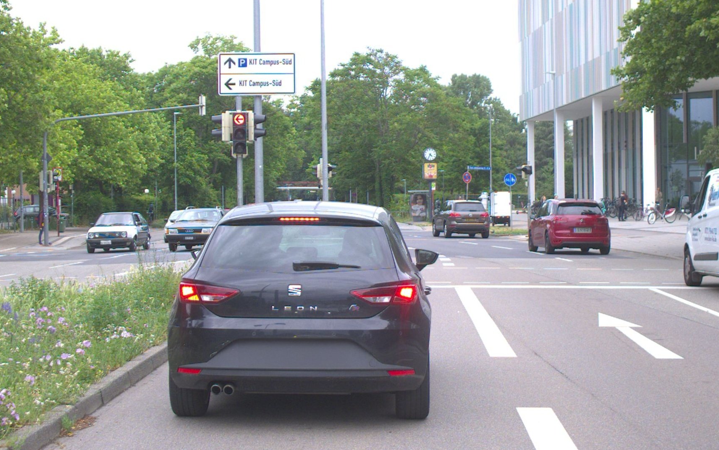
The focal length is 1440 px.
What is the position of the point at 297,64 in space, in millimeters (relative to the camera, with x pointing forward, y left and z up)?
(32316, 1386, 3589)

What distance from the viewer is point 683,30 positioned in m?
36.5

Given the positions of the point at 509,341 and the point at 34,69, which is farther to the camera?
the point at 34,69

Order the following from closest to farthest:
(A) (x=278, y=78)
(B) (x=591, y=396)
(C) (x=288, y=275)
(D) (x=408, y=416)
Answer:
(C) (x=288, y=275)
(D) (x=408, y=416)
(B) (x=591, y=396)
(A) (x=278, y=78)

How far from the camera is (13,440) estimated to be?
26.4 ft

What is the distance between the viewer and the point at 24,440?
8.07 metres

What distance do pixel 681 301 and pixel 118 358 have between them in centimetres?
1108

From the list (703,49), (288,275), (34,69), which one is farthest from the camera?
(34,69)

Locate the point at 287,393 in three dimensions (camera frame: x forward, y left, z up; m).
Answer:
(8.60, 0.43, -1.00)

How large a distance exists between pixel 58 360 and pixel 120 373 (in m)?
0.60

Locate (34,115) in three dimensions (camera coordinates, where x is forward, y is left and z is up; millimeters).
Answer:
(64395, 14579, 4857)

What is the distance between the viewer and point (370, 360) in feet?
28.2

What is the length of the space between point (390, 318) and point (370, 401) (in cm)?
50

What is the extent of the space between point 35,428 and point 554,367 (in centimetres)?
560

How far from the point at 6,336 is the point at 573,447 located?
5.60 m

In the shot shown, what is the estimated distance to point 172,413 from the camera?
378 inches

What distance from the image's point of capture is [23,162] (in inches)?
2994

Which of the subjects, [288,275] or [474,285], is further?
[474,285]

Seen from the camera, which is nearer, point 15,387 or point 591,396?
point 15,387

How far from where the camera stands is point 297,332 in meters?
8.63

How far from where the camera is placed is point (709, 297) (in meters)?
21.2

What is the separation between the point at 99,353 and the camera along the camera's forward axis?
1151 cm

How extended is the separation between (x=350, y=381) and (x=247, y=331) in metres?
0.70
